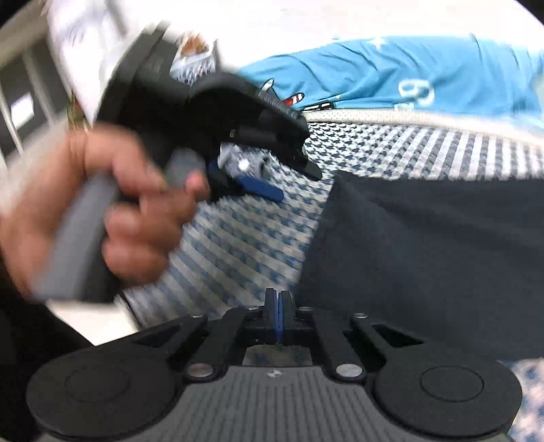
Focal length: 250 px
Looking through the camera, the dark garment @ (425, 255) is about 7.3 inches away.
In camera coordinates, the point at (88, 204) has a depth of 3.8 inches.
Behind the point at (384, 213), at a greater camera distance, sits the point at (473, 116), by 2.5 inches.
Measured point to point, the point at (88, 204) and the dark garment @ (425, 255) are 9.2 inches apart.
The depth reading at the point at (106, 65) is 21.2 inches.
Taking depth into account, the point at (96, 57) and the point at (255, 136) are 57.5 inches apart.
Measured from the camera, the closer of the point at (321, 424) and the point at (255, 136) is the point at (321, 424).
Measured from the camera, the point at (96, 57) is 33.1 inches away.
